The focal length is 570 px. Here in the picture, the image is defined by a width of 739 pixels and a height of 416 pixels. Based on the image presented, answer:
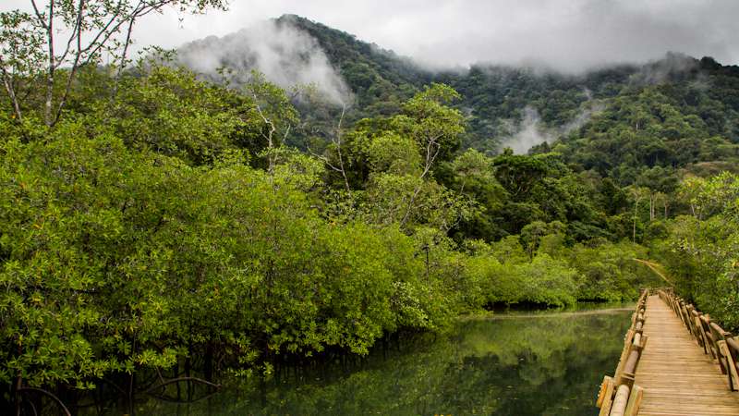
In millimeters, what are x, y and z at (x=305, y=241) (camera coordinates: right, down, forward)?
(-1637, 859, 14602)

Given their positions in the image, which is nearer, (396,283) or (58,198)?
(58,198)

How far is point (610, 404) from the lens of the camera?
229 inches

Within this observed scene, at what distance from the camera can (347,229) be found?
17.4 meters

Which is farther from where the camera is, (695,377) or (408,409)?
(408,409)

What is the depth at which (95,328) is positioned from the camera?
979cm

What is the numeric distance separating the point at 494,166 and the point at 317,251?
54.6m

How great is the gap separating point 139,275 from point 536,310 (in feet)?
116

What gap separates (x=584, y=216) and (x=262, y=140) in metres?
44.0

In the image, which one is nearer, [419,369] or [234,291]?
[234,291]

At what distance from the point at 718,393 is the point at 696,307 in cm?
2689

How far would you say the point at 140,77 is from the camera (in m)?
16.8

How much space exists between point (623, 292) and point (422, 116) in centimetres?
3053

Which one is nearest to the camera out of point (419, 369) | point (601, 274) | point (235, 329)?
point (235, 329)

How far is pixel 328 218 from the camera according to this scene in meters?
20.5

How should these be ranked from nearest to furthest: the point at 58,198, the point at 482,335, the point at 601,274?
the point at 58,198 → the point at 482,335 → the point at 601,274

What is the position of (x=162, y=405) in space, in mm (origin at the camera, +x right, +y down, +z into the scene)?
(-4342, 4129, 11992)

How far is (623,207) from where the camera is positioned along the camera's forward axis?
75750mm

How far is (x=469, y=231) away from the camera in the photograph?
5019 cm

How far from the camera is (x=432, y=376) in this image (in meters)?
15.6

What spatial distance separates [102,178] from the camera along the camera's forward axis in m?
10.0

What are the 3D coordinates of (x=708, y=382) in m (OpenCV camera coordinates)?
(5.35, 2.75, 9.05)

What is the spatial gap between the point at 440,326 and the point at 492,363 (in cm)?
560
